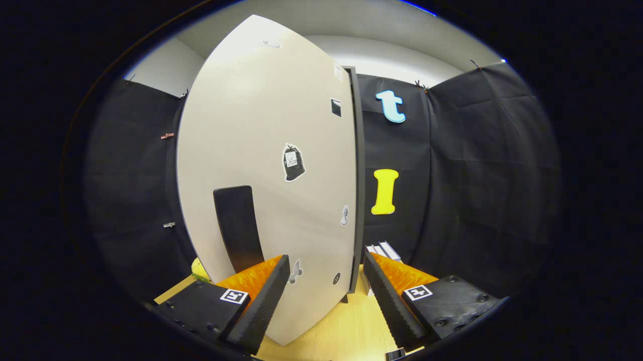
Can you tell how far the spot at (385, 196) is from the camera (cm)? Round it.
~93 cm.
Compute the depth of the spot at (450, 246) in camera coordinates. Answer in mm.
~748 mm.
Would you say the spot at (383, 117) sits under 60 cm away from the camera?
No.
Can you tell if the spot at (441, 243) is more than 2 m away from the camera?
No.
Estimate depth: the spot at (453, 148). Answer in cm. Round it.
~75 cm.
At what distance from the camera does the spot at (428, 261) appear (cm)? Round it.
~88 cm.
